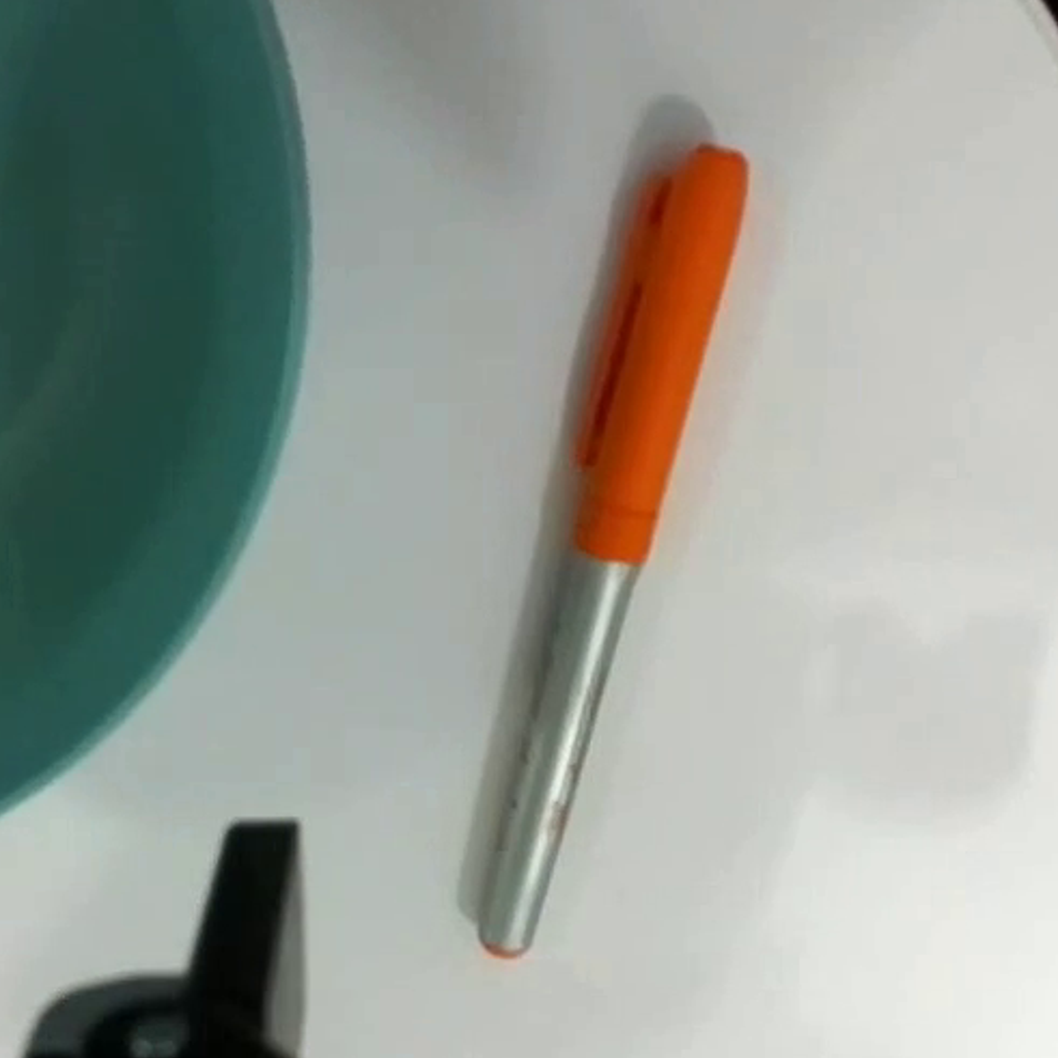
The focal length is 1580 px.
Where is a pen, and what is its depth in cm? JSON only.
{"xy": [686, 218], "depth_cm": 24.0}
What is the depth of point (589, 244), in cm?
24.9
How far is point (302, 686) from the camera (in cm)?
27.6
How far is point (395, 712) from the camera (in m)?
0.278
